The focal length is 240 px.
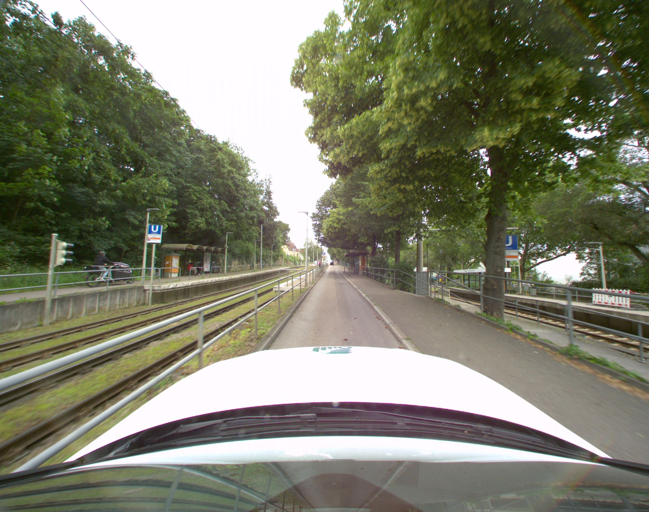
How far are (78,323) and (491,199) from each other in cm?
1347

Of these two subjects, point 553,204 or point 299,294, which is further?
point 553,204

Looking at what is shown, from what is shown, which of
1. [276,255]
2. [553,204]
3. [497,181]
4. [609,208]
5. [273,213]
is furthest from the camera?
[276,255]

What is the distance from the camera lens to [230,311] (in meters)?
11.5

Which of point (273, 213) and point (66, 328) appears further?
point (273, 213)

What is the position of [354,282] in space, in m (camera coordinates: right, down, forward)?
(1.77, 1.91, 17.10)

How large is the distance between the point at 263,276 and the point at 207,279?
52.0 ft

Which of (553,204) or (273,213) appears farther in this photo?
(273,213)

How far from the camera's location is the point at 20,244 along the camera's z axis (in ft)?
39.7

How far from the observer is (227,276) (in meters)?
23.9

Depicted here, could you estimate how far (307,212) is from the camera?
537 inches

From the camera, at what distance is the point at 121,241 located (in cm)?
1791

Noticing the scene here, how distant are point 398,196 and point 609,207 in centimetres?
2416

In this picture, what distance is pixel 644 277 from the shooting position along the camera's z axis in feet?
64.8

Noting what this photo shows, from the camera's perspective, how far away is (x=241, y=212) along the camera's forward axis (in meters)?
33.7

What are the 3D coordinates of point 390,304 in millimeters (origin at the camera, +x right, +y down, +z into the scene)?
(1875, 1502, 7413)

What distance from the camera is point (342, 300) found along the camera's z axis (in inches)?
352

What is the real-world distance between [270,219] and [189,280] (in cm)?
2919

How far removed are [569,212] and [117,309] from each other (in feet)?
113

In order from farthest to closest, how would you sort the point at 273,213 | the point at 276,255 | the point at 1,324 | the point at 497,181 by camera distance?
the point at 276,255, the point at 273,213, the point at 1,324, the point at 497,181

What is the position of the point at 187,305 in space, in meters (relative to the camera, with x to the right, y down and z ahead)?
(-7.59, 2.69, 13.06)

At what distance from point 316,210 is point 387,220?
17.2 meters

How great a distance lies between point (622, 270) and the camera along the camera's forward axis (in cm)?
2770
